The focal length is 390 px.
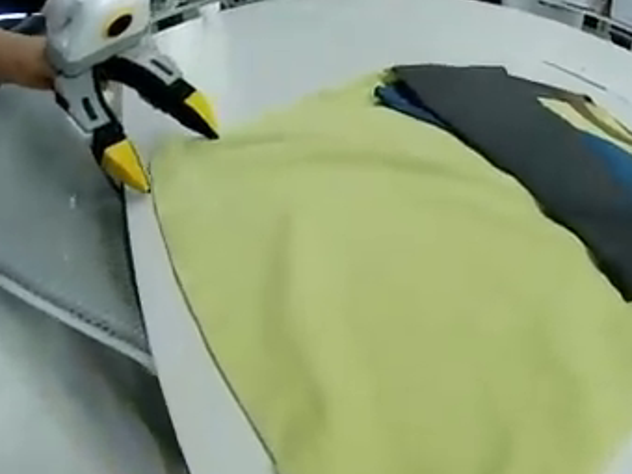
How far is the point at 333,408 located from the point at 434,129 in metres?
0.23

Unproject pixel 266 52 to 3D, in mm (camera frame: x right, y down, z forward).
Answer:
(-88, -307, 595)

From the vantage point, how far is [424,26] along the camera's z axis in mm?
670

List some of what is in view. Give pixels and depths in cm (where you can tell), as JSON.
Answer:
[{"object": "yellow cloth", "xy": [396, 296], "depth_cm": 17.3}, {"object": "grey mesh chair", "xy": [25, 223]}]

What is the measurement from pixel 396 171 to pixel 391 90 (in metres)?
0.14

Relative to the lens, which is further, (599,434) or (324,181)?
(324,181)

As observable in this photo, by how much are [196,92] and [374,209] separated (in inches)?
8.52

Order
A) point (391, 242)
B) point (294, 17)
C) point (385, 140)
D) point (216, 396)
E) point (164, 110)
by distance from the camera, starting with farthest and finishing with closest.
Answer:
point (294, 17) > point (164, 110) > point (385, 140) > point (391, 242) > point (216, 396)

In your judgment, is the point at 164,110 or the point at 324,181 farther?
the point at 164,110

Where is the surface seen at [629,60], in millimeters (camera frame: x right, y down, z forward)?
(652, -471, 620)

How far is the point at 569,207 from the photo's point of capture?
0.21 meters

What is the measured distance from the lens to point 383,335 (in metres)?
0.16

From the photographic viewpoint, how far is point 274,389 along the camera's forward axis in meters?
0.14

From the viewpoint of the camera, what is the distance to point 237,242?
21.8cm

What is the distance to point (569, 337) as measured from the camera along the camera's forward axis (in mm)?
142

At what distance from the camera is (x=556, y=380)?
0.421 feet

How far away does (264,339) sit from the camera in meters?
0.17

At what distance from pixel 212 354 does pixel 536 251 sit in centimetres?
16.9
